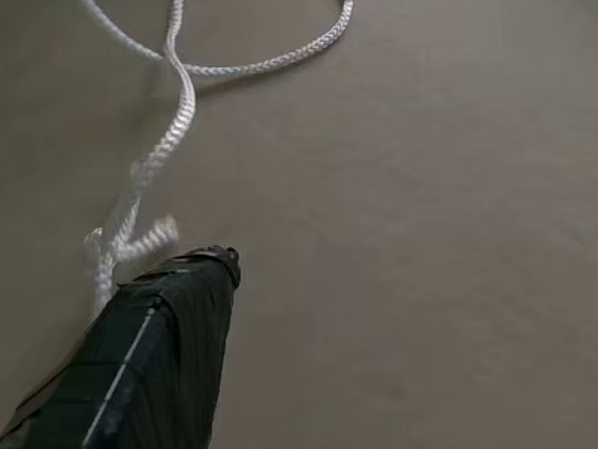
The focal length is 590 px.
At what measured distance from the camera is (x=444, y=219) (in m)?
0.17

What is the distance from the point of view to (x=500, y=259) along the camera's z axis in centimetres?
15.6

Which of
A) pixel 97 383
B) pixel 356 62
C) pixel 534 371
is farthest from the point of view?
pixel 356 62

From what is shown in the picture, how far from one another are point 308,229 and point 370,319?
32 mm

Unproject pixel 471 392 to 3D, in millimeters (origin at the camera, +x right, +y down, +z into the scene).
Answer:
(40, 39, 133)

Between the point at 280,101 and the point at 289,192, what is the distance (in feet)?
0.12

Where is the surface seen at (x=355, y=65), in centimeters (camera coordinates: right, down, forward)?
(1.9, -5.4, 20.0)

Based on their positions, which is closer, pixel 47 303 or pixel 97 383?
pixel 97 383

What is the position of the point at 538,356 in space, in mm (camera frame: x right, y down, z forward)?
(58, 32, 137)

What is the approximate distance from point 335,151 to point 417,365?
0.07m

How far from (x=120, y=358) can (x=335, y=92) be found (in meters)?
0.14

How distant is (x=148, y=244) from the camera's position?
162mm

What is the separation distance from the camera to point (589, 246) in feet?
0.51

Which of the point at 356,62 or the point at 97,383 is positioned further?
the point at 356,62

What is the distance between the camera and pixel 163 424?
2.76 inches

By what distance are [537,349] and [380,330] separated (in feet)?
0.13

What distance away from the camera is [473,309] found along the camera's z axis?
14.7cm

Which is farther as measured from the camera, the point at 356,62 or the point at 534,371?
the point at 356,62

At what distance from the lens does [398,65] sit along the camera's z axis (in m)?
0.20

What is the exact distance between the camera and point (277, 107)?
0.19m

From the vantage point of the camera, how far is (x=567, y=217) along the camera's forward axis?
16.2 centimetres

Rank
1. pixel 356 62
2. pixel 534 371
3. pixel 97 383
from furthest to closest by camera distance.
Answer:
pixel 356 62 > pixel 534 371 > pixel 97 383
